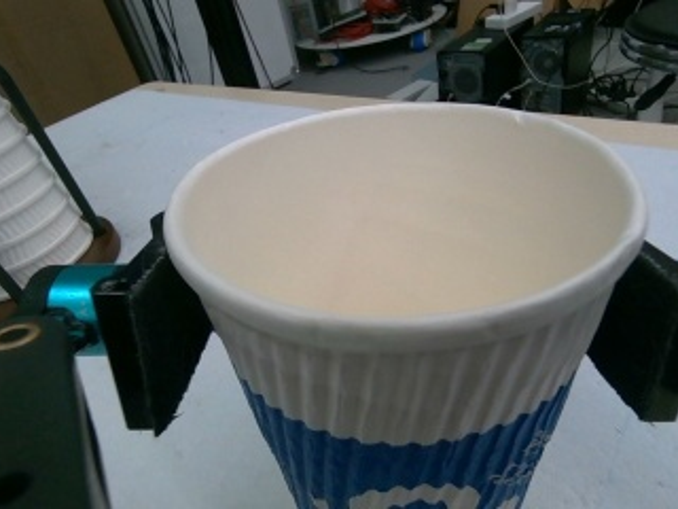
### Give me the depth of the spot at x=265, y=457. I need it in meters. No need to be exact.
Roughly 0.17 meters from the viewpoint.

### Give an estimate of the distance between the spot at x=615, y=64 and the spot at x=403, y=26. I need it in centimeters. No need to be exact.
Estimated: 128 centimeters.

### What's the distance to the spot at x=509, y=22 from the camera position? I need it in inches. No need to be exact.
Looks like 59 inches.

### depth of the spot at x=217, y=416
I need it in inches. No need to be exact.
Estimated at 7 inches.

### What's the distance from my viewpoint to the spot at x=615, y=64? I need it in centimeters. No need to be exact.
About 185 centimeters from the camera.

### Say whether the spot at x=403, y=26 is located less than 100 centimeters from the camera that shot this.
no

